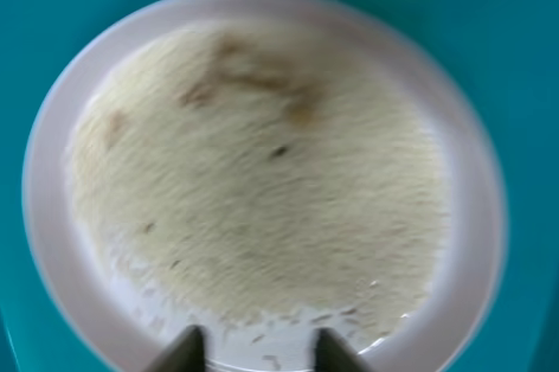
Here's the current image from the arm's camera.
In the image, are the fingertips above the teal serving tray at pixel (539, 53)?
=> no
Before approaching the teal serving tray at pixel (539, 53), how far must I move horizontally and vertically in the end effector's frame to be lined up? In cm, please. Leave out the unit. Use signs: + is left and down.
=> [-9.6, -6.5]
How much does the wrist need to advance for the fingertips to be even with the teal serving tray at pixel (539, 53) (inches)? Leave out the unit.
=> 2.7
